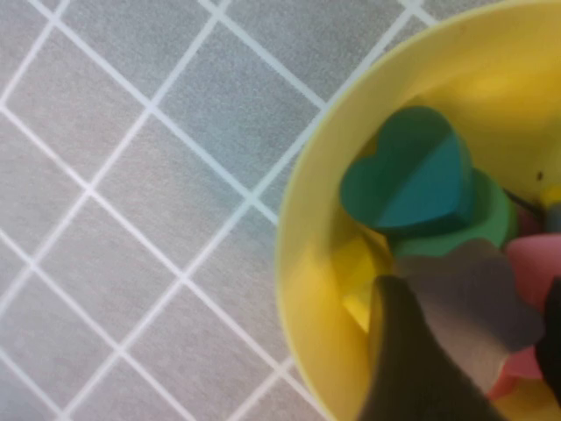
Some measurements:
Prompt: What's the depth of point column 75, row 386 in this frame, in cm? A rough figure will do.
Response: Approximately 21 cm.

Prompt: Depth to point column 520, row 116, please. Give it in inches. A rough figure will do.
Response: Looks like 6 in.

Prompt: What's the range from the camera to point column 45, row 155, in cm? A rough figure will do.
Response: It's about 20 cm away.

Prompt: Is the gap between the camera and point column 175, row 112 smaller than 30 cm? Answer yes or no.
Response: yes

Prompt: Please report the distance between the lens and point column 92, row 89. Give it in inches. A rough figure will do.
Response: Maybe 8 in.

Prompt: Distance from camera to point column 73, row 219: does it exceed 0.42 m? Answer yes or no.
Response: no

